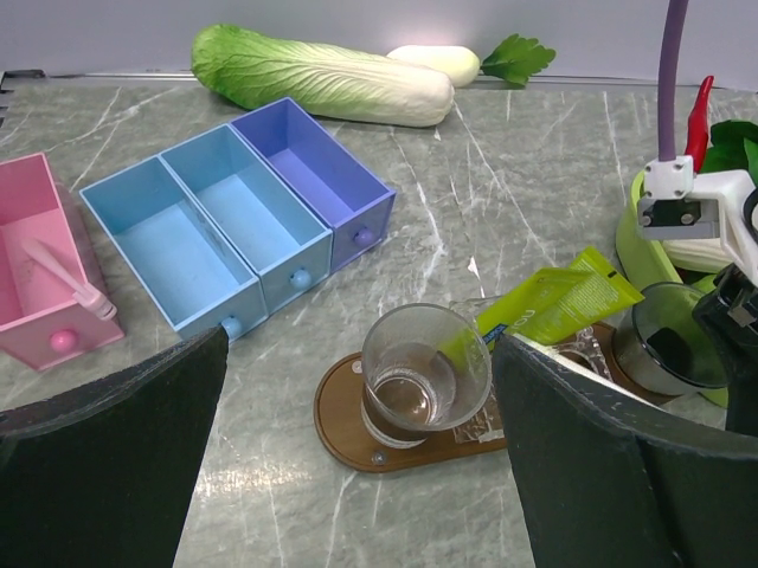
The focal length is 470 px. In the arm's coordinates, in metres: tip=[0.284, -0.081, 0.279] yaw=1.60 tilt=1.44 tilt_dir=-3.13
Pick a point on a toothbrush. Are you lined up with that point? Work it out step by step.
Toothbrush: at (92, 301)
Going straight down, the gripper lands at: (325, 480)
Offset right in the image ≈ -0.177 m
Offset up in the image ≈ 0.099 m
Image right, in the arm's axes = (cos(yaw), sin(yaw)) = (cos(1.60), sin(1.60)) = (-0.029, 1.000)
Image up, in the arm's axes = (-sin(yaw), cos(yaw)) = (-1.000, -0.029)
Move = offset right × image right + offset up × image up = -0.177 × (-0.029, 1.000) + 0.099 × (-1.000, -0.029) = (-0.094, -0.180) m
Target = tip + move = (0.284, -0.081) + (-0.094, -0.180) = (0.190, -0.261) m
Length of the move = √((-0.094)² + (-0.180)²) = 0.203 m
Lined up (within 0.02 m)? 0.203 ≥ 0.02, so no
